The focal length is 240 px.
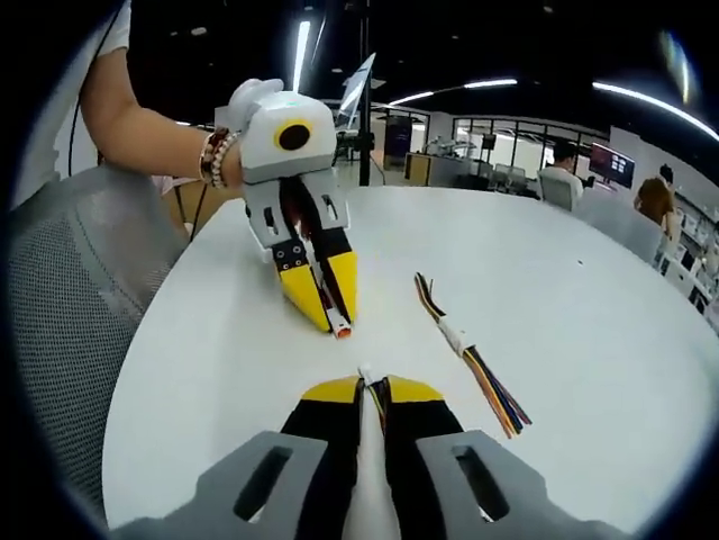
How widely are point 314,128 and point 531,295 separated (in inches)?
9.96

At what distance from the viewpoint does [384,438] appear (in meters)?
0.095

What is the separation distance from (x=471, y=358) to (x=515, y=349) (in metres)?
0.045

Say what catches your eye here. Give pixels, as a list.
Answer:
- spare wire harness (464, 353)

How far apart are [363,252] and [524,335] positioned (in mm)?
188

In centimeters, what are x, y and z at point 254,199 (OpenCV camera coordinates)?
(-9.0, -6.0, 16.8)

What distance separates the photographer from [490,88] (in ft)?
10.969

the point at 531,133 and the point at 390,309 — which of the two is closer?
the point at 390,309

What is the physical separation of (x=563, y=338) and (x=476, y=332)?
0.091 meters

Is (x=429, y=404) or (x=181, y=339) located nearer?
(x=429, y=404)

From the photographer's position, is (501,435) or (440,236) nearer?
(501,435)

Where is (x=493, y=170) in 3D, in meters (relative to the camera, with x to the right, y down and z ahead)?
(2.781, -2.298, 4.309)

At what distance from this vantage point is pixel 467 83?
3381 mm

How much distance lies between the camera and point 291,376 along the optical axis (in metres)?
0.127

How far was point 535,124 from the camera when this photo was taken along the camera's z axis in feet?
12.011

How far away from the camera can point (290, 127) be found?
133 mm

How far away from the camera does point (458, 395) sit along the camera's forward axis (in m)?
0.118

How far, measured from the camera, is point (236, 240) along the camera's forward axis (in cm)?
29.5
